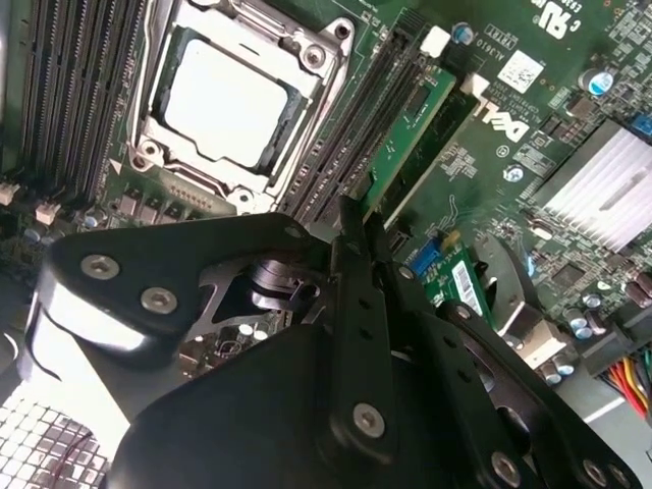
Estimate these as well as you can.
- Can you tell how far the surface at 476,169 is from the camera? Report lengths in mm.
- It's roughly 177 mm from the lens.
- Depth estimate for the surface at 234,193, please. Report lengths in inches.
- I'd say 7.4 in.
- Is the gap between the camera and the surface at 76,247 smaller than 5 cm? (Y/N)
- N.
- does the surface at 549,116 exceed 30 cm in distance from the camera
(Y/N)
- N.
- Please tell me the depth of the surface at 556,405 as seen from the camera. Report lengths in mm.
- Close to 96 mm.
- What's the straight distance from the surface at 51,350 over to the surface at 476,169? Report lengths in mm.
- Looks like 164 mm.
